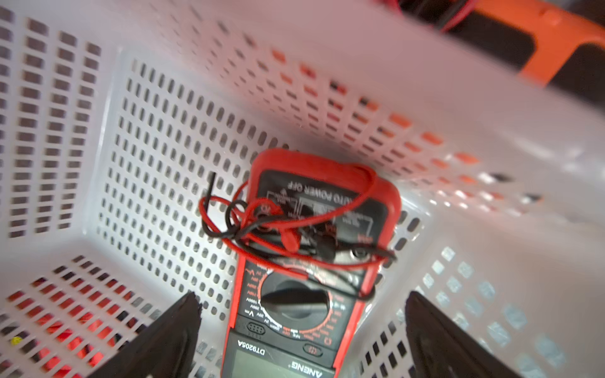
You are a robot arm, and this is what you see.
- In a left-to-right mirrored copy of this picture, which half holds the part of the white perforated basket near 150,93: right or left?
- right
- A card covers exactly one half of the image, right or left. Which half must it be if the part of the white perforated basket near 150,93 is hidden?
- left
